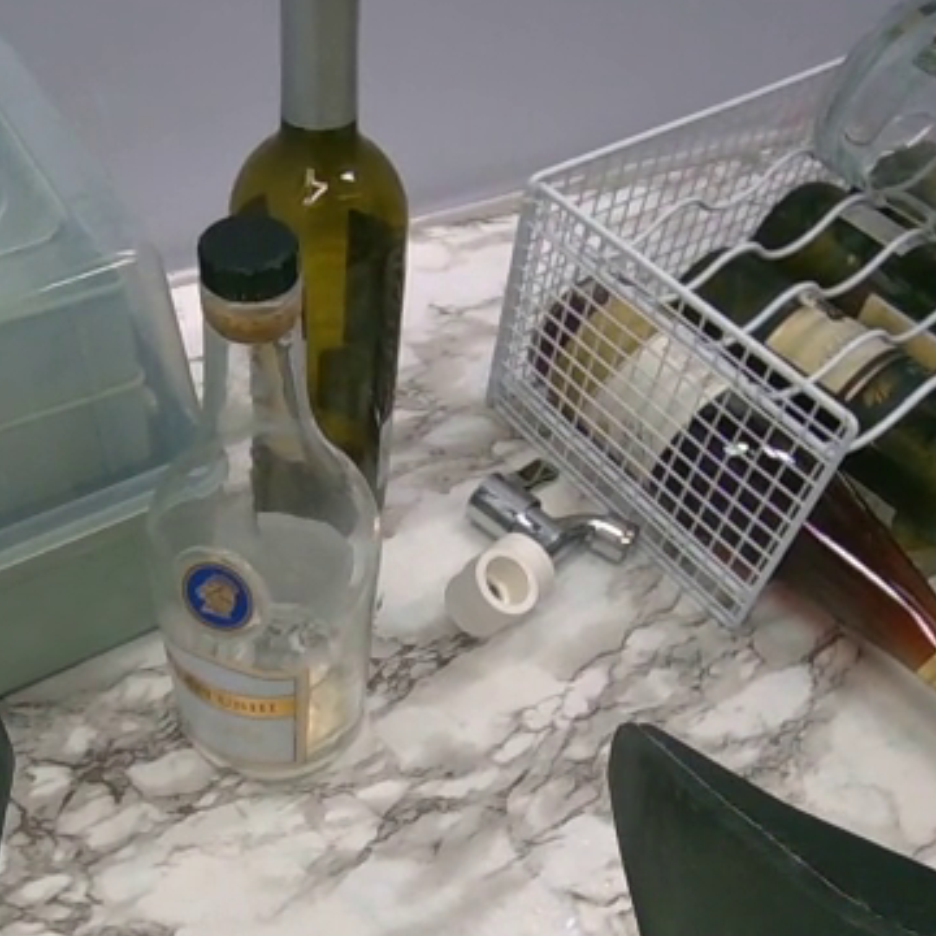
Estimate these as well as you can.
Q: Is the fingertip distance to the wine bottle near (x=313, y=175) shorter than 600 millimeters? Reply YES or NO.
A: YES
